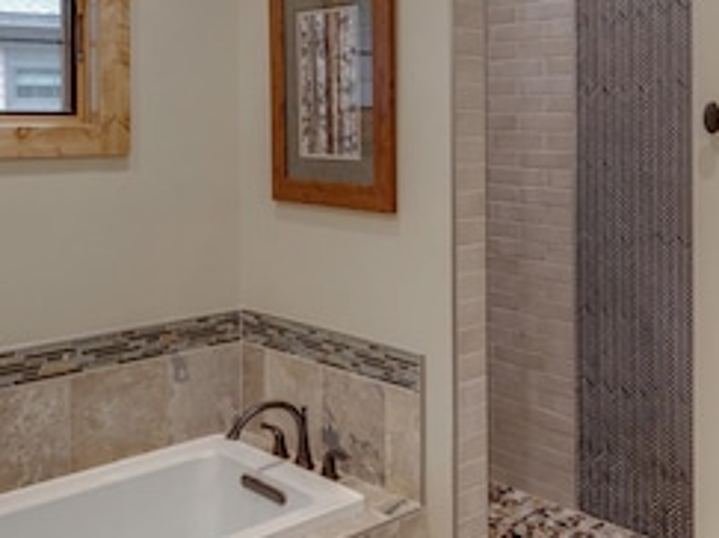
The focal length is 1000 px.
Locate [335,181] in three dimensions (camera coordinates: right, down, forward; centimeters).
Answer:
(-7, -28, 316)

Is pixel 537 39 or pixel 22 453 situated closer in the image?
pixel 22 453

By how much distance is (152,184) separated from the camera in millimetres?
3432

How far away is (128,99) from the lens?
3323 millimetres

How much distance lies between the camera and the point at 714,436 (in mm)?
2151

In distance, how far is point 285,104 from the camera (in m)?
3.36

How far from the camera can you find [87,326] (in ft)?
10.9

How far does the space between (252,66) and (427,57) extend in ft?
2.97

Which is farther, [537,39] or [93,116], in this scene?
[537,39]

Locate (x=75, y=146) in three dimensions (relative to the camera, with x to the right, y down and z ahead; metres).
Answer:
(-0.87, -0.38, 3.23)

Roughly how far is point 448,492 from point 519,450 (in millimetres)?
1424

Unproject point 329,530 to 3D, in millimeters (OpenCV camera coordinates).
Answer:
(-72, 707, 2753)

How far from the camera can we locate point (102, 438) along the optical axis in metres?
3.33

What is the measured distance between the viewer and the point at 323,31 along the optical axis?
3.17m

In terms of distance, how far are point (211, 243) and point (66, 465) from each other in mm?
867

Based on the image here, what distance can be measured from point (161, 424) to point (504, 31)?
2.05m

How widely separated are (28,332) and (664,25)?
2.32 metres

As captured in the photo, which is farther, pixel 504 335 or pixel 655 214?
pixel 504 335

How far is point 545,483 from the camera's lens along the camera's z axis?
13.5 ft

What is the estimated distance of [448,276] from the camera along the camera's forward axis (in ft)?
9.16

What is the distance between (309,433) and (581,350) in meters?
1.17
